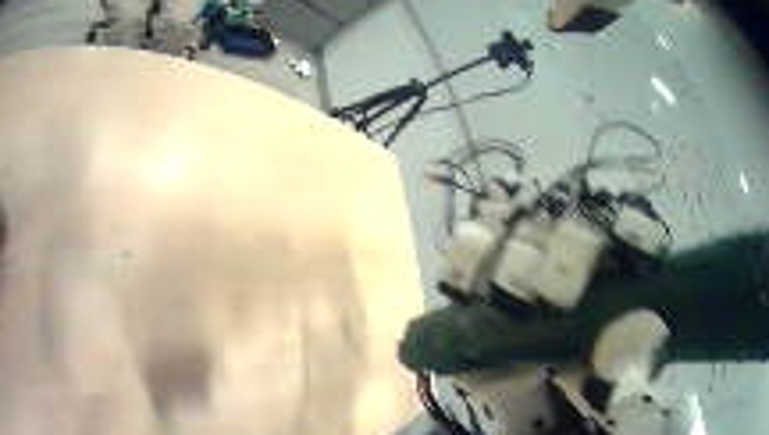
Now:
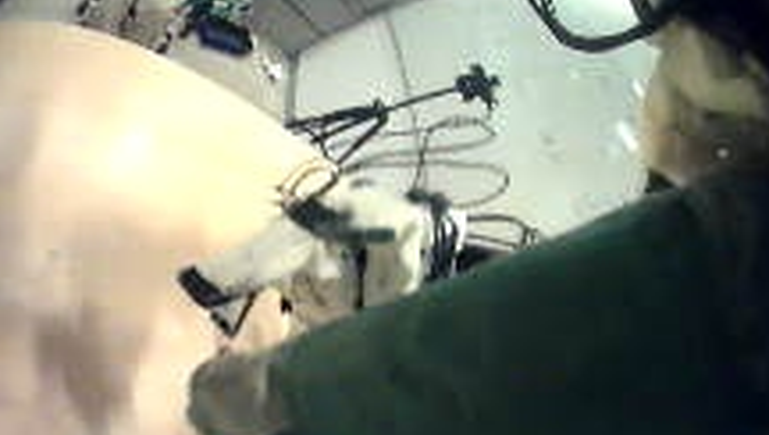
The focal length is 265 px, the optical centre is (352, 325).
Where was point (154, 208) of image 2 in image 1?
[221, 207]
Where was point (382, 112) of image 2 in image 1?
[421, 90]
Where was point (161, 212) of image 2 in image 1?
[228, 209]
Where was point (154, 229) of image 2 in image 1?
[224, 227]
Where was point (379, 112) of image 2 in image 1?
[417, 90]
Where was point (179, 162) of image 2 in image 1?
[237, 161]
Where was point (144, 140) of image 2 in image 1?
[199, 144]
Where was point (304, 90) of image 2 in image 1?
[335, 81]
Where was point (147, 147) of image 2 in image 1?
[203, 151]
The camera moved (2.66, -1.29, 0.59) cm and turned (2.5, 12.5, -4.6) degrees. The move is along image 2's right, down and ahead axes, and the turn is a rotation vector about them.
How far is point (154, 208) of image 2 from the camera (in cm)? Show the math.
Same point in image 1: (221, 207)
Lens distortion: too large to triangulate
Depth ≈ 30.0 cm
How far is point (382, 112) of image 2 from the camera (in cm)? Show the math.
Same point in image 1: (421, 90)
Lens distortion: too large to triangulate
Depth ≈ 73.1 cm
